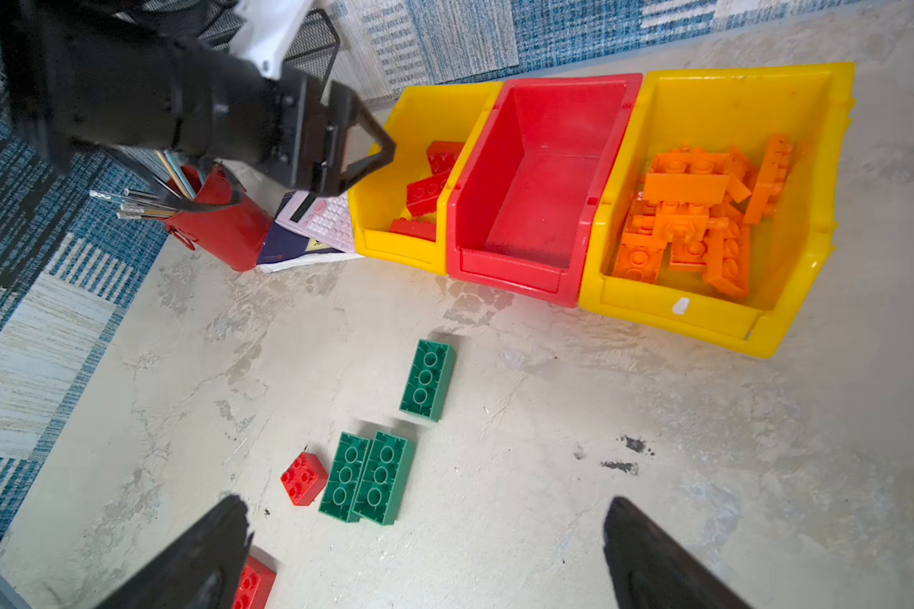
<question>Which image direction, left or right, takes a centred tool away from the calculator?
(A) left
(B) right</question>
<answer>B</answer>
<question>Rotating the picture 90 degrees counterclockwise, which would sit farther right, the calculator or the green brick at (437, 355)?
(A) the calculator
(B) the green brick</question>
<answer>B</answer>
